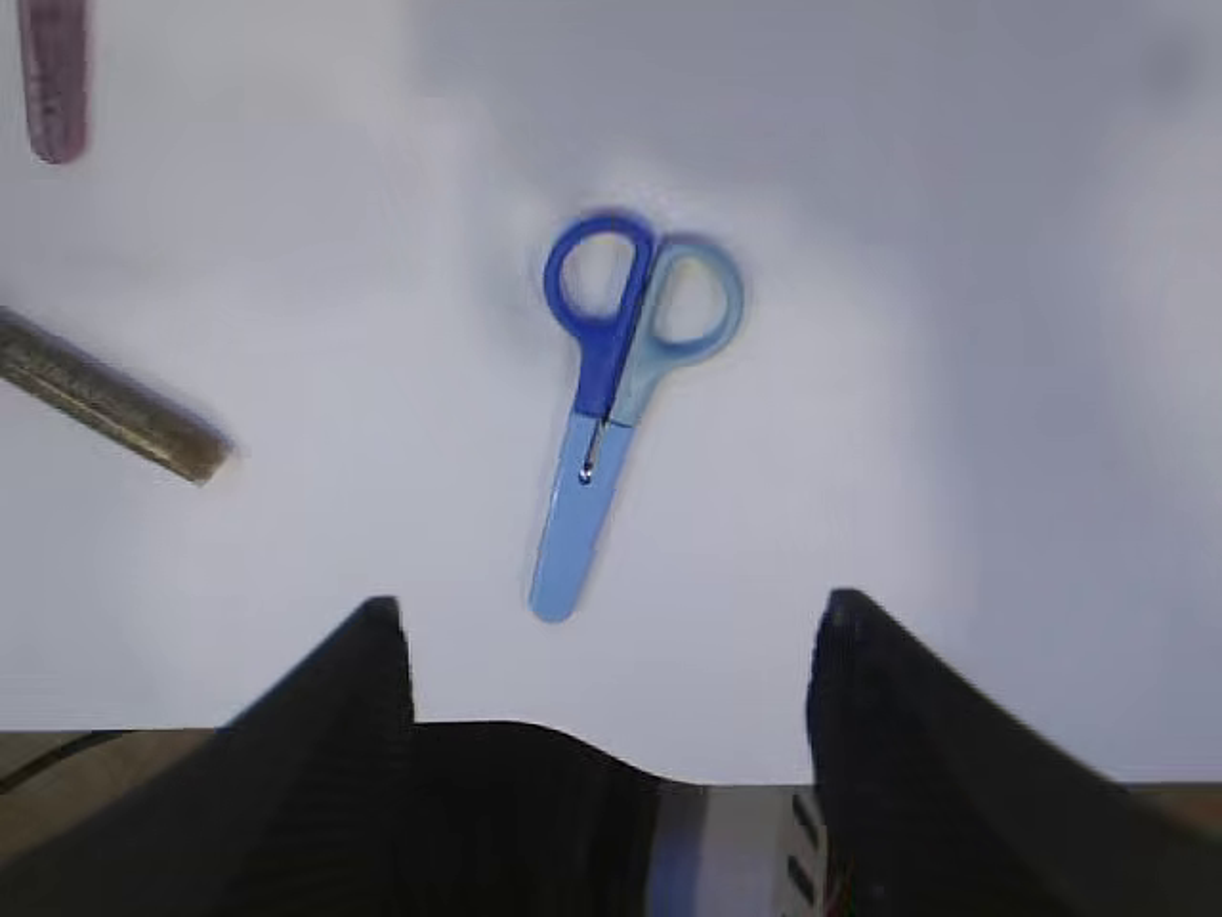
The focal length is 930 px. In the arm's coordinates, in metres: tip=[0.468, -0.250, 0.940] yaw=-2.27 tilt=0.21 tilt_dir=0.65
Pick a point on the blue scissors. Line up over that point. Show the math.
Blue scissors: at (615, 398)
Where the gripper would land: (701, 323)
Error right in the picture ~ -0.022 m
Error up in the picture ~ -0.021 m
Picture right, in the arm's axes = (cos(yaw), sin(yaw)) = (cos(-2.27), sin(-2.27)) = (-0.644, -0.765)
Picture up, in the arm's axes = (-sin(yaw), cos(yaw)) = (0.765, -0.644)
Move = error right * picture right + error up * picture up = -0.022 * (-0.644, -0.765) + (-0.021) * (0.765, -0.644) = (-0.002, 0.030) m
Goal = tip + move = (0.468, -0.250) + (-0.002, 0.030) = (0.466, -0.220) m
Distance to move = sqrt((-0.002)**2 + 0.030**2) = 0.030 m
Lined up before the move (within 0.02 m)? 0.030 >= 0.02, so no
